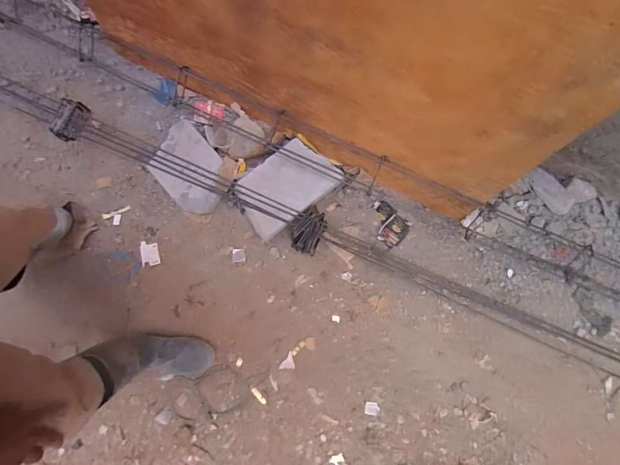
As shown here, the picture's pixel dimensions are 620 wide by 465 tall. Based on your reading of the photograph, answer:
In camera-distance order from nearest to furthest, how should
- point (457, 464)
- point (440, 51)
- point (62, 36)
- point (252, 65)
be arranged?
point (440, 51)
point (252, 65)
point (457, 464)
point (62, 36)

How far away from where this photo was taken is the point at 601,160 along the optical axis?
974mm

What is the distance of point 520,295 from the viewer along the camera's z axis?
1128 millimetres

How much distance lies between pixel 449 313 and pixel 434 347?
4.54 inches

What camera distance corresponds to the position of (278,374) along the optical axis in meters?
1.081

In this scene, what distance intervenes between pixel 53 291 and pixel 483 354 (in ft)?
4.232

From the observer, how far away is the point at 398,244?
1.149 meters

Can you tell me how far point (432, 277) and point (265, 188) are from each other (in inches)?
23.14

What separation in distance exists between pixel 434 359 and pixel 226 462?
0.680 metres

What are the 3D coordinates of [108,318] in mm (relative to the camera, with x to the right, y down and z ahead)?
(-598, 256, 1069)

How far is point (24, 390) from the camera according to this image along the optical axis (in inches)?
22.76

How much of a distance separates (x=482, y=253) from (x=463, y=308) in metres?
0.187

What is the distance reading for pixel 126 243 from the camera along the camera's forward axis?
1.108m

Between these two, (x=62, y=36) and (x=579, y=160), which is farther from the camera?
(x=62, y=36)

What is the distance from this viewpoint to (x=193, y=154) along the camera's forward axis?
1099 millimetres

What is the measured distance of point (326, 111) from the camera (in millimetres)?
992

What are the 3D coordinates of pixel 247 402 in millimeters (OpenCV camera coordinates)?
(-184, 500, 1061)

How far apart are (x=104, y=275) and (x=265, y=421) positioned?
646 millimetres

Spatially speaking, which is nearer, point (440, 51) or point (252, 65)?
point (440, 51)

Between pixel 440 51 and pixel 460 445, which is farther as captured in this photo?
pixel 460 445

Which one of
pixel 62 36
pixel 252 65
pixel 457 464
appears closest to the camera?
pixel 252 65

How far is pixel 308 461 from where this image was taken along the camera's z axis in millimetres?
1051

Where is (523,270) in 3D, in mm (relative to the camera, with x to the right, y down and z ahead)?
(670, 120, 1130)
